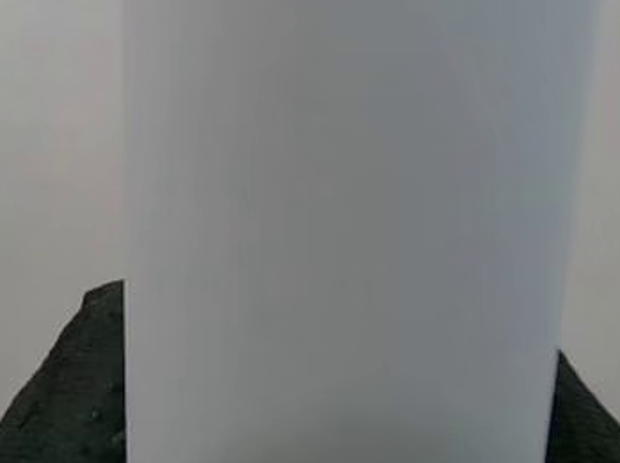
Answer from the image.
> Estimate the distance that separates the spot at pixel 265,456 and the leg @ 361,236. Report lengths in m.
about 0.018 meters
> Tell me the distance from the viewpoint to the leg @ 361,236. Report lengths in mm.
about 54 millimeters
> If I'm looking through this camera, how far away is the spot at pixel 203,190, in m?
about 0.056 meters
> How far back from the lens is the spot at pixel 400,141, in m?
about 0.054 meters
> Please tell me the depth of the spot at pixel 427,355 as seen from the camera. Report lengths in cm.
about 5.6 centimeters
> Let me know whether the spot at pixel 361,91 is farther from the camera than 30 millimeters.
yes
